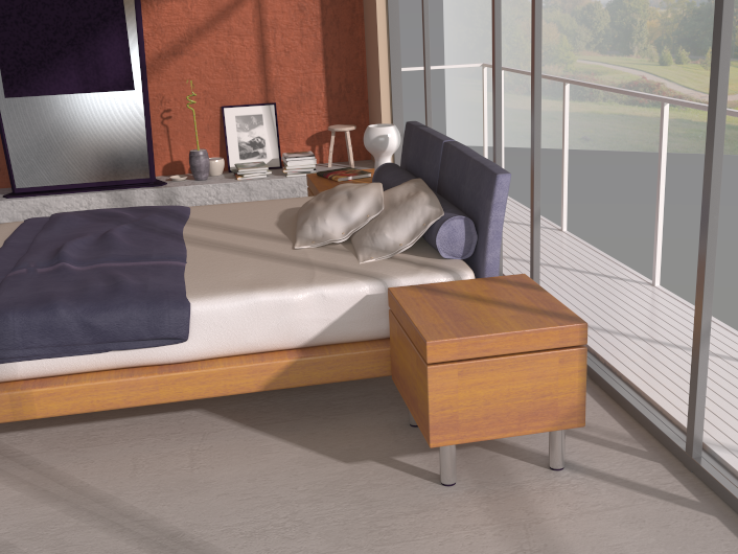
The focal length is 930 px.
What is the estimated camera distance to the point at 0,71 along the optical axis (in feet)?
23.5

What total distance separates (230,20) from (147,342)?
4.86 metres

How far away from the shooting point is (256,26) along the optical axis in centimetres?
784

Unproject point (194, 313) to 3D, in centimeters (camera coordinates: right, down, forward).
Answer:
(-67, 14, 359)

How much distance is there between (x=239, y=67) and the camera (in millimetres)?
7900

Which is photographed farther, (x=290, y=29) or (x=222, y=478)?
(x=290, y=29)

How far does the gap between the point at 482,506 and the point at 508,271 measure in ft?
8.34

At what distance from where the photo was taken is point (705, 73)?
22214 millimetres

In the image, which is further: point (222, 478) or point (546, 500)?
point (222, 478)

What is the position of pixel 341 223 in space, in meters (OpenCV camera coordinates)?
(-0.13, -0.25, 4.29)

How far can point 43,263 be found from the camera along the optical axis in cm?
406

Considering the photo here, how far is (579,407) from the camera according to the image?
3.18 m

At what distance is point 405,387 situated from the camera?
3444 millimetres

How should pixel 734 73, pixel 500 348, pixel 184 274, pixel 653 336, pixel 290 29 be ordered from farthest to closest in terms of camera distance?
1. pixel 734 73
2. pixel 290 29
3. pixel 653 336
4. pixel 184 274
5. pixel 500 348

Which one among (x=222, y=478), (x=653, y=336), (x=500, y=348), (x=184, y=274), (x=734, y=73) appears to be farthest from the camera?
(x=734, y=73)

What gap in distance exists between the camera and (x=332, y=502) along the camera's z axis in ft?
10.3

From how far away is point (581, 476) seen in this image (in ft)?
10.6

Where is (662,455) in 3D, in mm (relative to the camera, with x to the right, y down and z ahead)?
(1074, 653, 3341)

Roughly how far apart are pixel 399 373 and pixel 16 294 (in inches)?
60.1

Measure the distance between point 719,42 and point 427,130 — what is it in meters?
2.25

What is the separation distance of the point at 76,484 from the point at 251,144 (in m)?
5.00

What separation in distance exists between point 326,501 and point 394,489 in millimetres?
242

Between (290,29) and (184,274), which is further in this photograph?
(290,29)
